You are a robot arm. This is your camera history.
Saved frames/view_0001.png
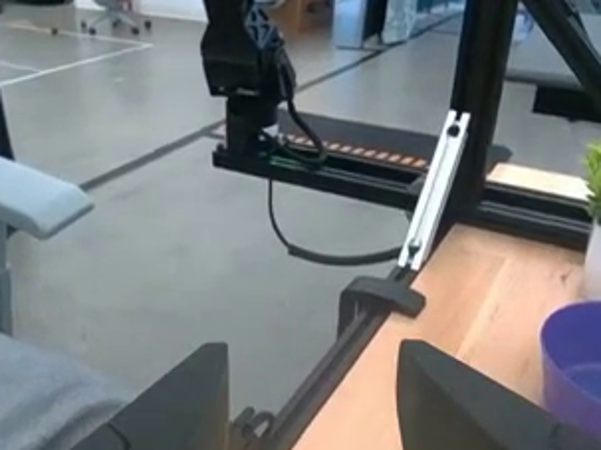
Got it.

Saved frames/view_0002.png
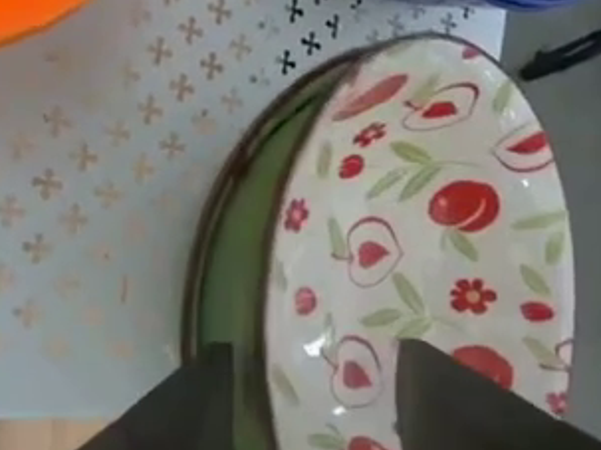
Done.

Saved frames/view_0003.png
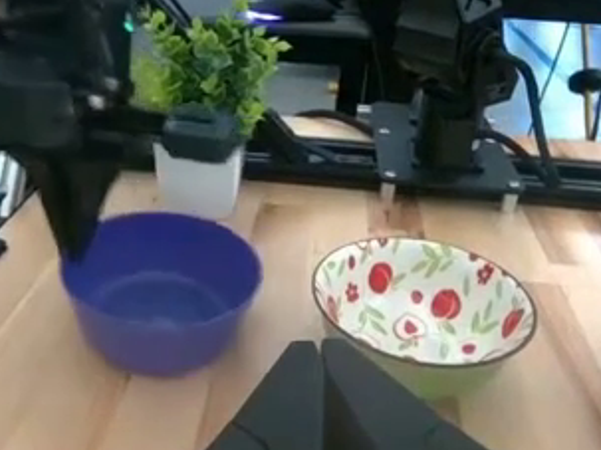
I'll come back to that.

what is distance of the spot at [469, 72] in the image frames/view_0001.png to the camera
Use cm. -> 56.1 cm
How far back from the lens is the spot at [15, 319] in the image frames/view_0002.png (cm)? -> 15.4 cm
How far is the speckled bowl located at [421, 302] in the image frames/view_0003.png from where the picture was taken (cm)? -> 40.3 cm
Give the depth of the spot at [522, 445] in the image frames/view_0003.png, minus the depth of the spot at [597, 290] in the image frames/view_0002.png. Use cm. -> -183.4 cm
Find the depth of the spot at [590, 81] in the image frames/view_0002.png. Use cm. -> 207.0 cm
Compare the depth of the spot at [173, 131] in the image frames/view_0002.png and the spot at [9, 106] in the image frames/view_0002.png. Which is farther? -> the spot at [173, 131] in the image frames/view_0002.png
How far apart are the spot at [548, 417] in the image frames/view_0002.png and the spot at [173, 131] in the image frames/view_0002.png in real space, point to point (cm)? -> 12.8 cm
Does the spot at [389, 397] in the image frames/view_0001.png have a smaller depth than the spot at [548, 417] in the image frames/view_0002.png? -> no
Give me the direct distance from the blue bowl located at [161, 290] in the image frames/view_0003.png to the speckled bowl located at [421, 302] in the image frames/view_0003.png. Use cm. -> 17.0 cm
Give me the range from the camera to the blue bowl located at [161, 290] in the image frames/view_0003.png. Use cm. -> 42.9 cm
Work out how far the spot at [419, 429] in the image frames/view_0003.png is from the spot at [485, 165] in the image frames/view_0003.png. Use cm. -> 54.2 cm
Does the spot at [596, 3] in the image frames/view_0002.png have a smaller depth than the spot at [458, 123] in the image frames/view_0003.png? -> no
